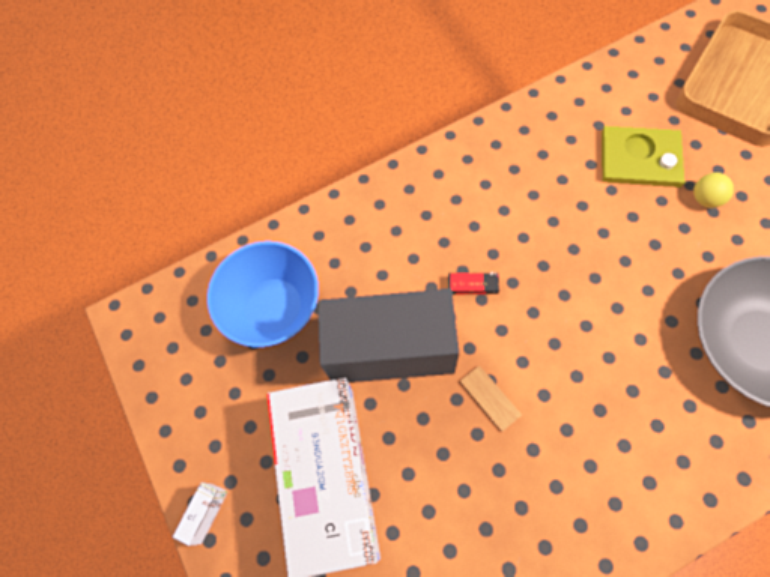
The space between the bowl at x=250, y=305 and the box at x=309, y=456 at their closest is 5.4 centimeters.
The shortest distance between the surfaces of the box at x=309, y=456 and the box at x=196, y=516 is 6.5 centimeters.
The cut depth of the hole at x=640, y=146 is 0.9 centimeters.
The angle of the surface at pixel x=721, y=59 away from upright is 90 deg.
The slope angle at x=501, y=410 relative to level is 0 deg.
